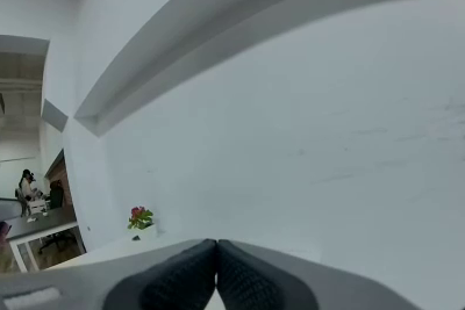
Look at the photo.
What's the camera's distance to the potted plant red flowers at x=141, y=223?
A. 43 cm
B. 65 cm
B
